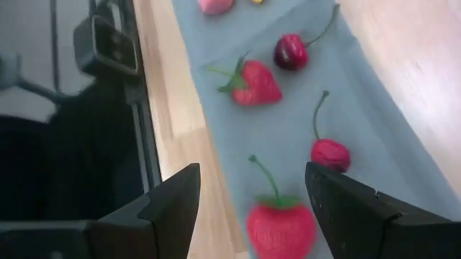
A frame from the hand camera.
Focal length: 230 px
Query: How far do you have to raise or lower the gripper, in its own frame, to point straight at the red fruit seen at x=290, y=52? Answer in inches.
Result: up 2.0
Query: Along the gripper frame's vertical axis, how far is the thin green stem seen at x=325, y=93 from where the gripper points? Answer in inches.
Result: up 1.0
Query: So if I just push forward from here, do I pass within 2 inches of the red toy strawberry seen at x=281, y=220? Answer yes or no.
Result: yes
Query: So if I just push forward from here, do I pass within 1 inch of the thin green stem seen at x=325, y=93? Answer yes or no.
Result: no
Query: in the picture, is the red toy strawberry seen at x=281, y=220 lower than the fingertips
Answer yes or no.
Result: yes
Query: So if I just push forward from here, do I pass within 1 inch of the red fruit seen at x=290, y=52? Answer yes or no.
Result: no
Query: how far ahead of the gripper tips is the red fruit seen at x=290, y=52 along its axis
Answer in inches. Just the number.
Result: 2.6
